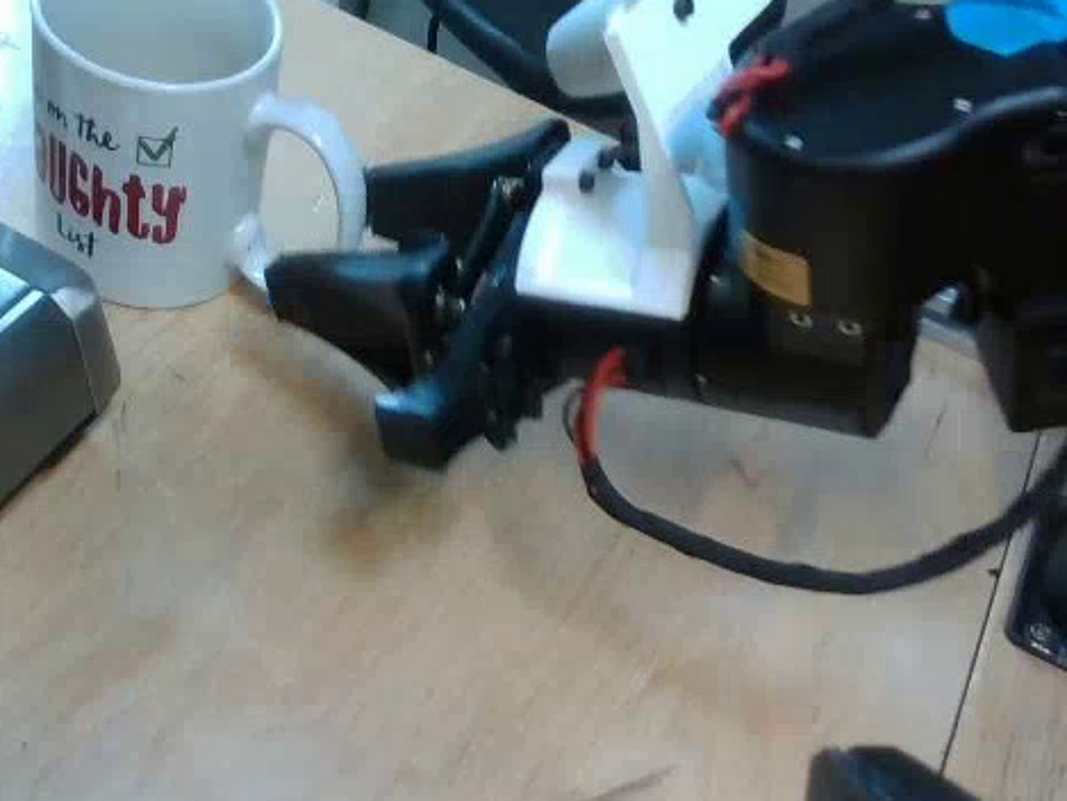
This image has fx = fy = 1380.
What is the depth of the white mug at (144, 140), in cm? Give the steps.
Physical size ≈ 10.0 cm
Opposite edges: (37, 143), (344, 136)
Size in pixels = √((344 - 37)² + (143 - 136)²) = 307 px
Distance from the camera = focal length × physical size / size in pixels = 1380 × 10.0 / 307 = 45.0 cm
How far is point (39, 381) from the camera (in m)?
0.411
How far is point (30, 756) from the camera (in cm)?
38.5
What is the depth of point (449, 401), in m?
0.374
